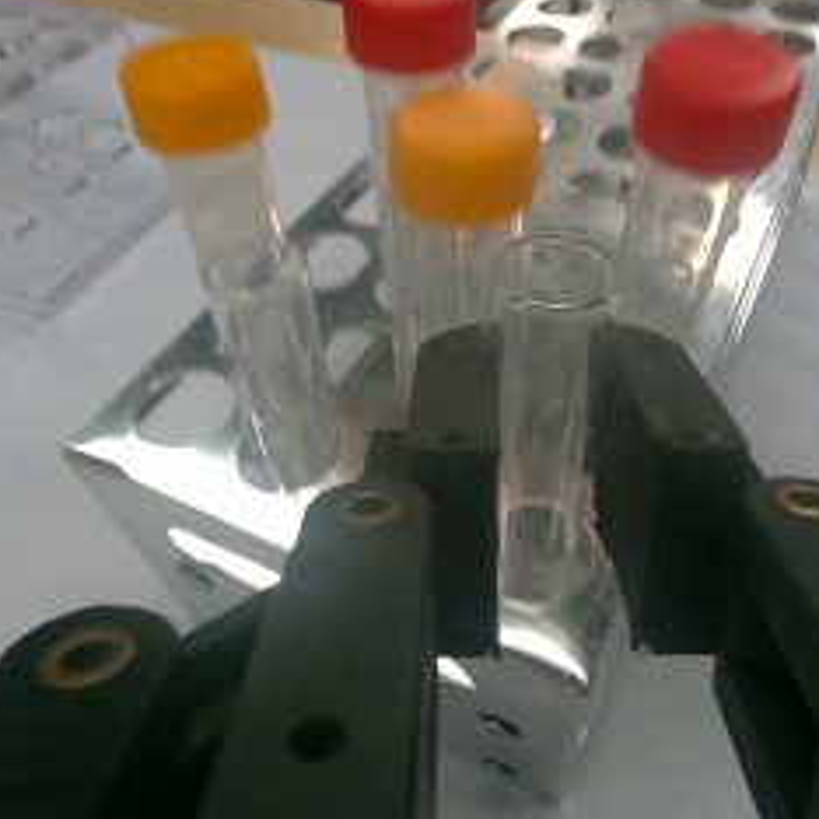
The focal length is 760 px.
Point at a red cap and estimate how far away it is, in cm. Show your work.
Pixel: (719, 75)
Edges: (642, 79), (790, 121)
Span in pixels = sqrt((790 - 642)**2 + (121 - 79)**2) = 154 px
Real span ~ 2.0 cm
Distance = focal length * real span / span in pixels = 760 * 2.0 / 154 = 9.9 cm
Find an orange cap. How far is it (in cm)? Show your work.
Pixel: (194, 75)
Edges: (132, 110), (261, 77)
Span in pixels = sqrt((261 - 132)**2 + (110 - 77)**2) = 133 px
Real span ~ 2.0 cm
Distance = focal length * real span / span in pixels = 760 * 2.0 / 133 = 11.4 cm
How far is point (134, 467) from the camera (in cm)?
13.5
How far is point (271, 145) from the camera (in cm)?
33.4
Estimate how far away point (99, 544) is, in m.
0.208
